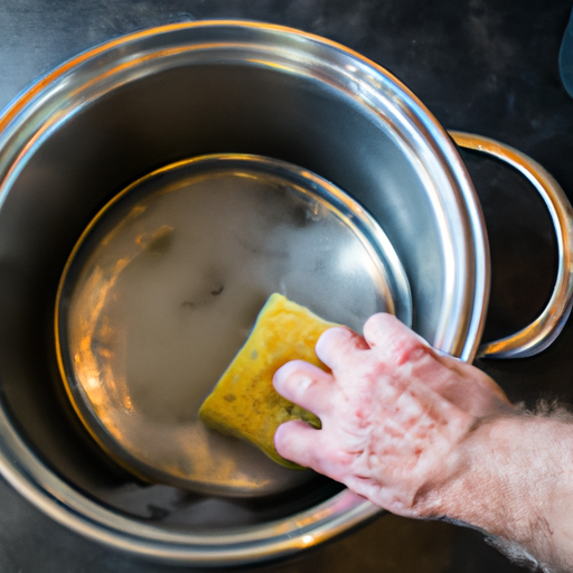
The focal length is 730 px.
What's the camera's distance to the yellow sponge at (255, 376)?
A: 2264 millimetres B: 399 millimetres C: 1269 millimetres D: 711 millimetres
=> B
